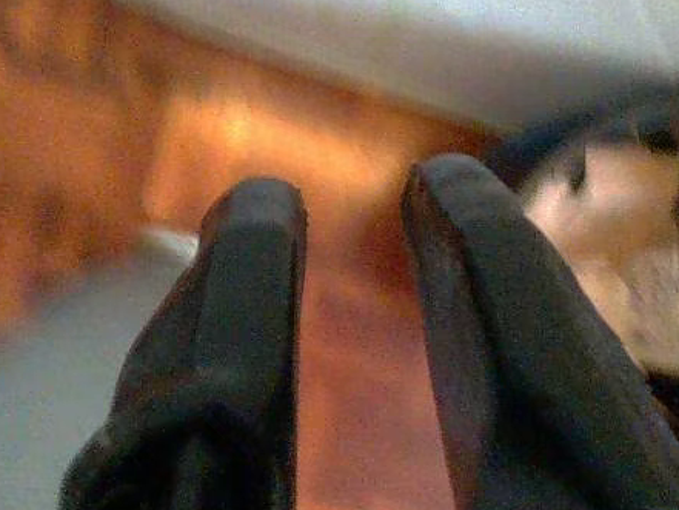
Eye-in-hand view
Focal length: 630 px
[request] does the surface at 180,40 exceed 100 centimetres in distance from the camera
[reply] No.
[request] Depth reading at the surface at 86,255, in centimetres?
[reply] 66.3 centimetres.
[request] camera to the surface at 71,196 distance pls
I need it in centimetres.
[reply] 65.9 centimetres.
